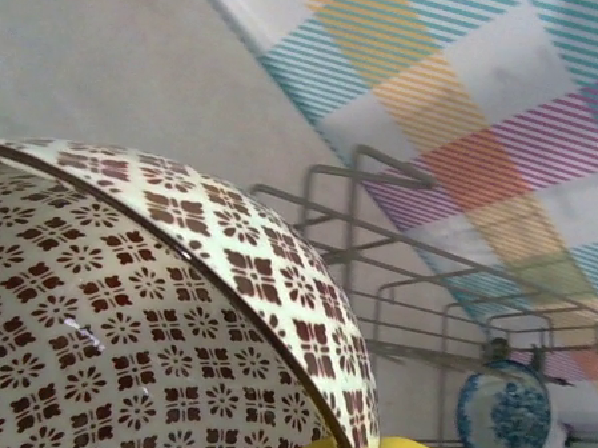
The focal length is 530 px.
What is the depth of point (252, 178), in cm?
50.0
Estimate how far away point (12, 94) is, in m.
0.368
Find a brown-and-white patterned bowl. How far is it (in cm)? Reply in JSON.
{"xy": [120, 351], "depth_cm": 14.0}
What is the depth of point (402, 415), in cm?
56.3
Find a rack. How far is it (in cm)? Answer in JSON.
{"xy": [386, 258], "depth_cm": 61.4}
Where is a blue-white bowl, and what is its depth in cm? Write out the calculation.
Location: (506, 411)
Opposite edges: (457, 416), (554, 416)
Size in pixels = 554 - 457 = 97 px
True size ≈ 10.7 cm
Distance = focal length × true size / size in pixels = 530 × 10.7 / 97 = 58.5 cm
